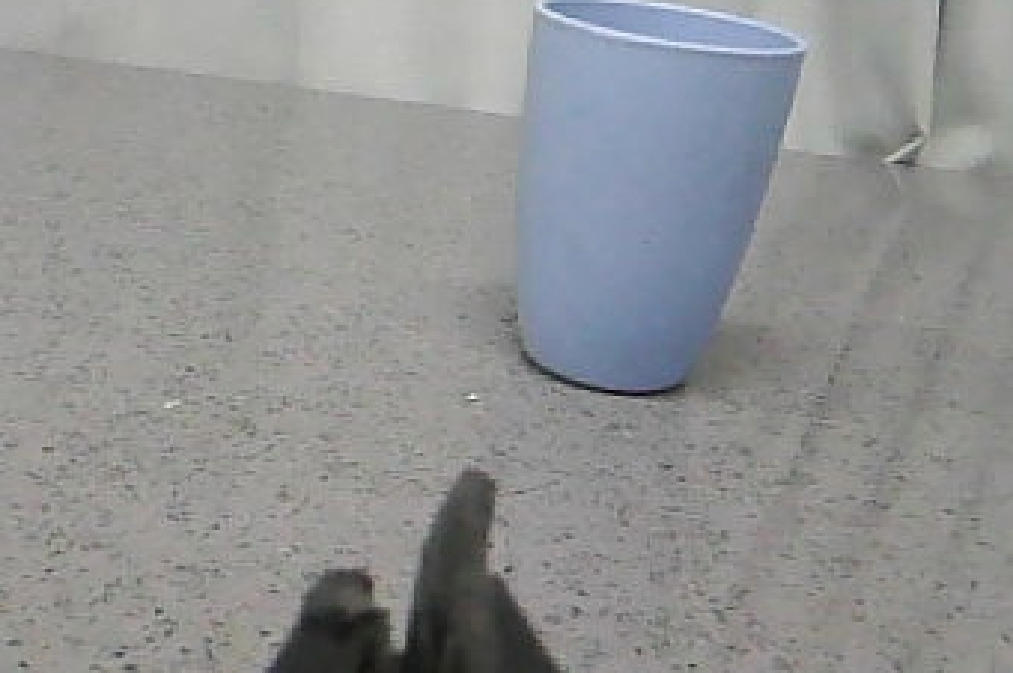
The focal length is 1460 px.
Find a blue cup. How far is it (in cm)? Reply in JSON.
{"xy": [656, 105], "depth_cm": 39.1}
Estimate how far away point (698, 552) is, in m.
0.349
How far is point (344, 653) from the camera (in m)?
0.105
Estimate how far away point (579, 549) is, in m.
0.343
